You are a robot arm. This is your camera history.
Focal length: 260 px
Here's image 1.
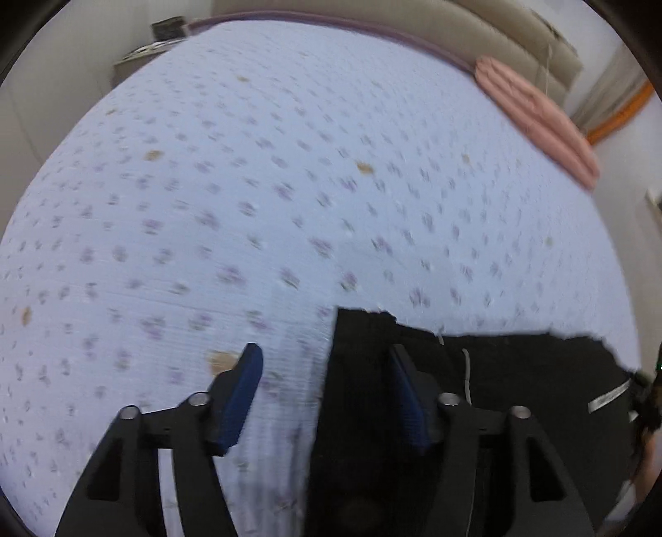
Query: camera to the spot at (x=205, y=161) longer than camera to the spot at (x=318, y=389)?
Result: Yes
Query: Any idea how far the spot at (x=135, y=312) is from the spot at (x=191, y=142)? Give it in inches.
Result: 7.7in
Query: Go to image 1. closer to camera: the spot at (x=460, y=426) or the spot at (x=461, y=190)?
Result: The spot at (x=460, y=426)
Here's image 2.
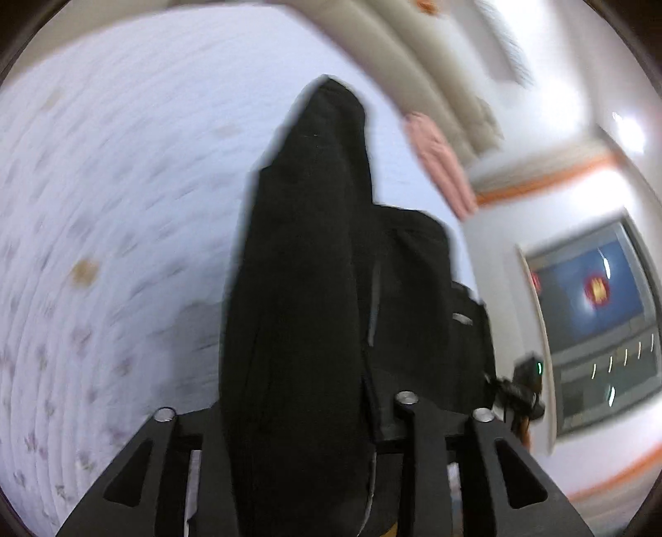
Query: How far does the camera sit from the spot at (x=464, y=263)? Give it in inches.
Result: 45.5in
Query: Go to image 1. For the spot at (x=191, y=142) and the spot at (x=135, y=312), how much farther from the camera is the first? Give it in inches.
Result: 3.1in
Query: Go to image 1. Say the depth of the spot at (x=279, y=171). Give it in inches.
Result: 9.1in
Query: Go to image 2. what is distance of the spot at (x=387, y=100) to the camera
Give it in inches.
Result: 52.6in
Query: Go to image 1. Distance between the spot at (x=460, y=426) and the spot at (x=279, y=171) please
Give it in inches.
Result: 9.6in
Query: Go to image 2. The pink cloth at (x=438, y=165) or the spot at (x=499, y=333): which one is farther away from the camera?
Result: The spot at (x=499, y=333)
